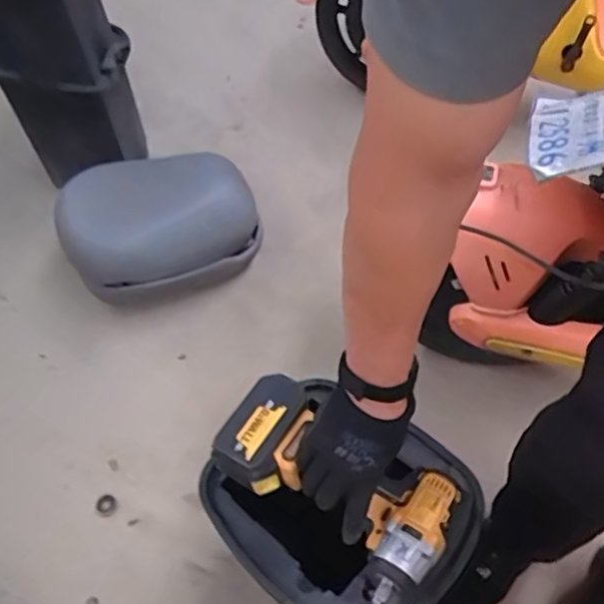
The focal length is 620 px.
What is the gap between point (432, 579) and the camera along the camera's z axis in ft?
2.056

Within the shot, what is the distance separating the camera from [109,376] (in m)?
1.171

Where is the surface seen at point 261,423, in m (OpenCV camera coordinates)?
(-0.045, 0.136, 0.696)

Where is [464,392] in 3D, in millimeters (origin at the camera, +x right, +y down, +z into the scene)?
(297, 165, 1135)

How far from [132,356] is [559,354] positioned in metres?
0.760

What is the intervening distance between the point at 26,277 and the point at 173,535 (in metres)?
0.682

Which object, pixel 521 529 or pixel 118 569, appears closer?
pixel 521 529

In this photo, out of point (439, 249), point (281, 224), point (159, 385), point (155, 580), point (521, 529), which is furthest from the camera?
point (281, 224)

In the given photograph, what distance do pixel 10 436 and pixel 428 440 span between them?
764 mm

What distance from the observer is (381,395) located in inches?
21.06

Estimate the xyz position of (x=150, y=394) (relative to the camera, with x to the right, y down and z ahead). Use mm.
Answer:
(-287, 175, 1182)

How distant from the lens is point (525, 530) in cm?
88.7

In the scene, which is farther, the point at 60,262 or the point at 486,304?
the point at 60,262

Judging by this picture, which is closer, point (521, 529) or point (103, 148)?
point (521, 529)

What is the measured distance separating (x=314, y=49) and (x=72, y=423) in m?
1.163

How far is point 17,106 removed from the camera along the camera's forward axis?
108.4 cm

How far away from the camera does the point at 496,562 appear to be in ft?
2.965

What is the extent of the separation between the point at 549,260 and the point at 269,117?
921 millimetres

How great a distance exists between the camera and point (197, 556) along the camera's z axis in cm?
100.2

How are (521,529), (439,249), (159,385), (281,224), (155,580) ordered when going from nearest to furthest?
(439,249), (521,529), (155,580), (159,385), (281,224)

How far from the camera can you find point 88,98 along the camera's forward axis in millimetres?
1148

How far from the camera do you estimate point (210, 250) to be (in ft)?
4.176

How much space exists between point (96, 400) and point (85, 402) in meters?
0.019
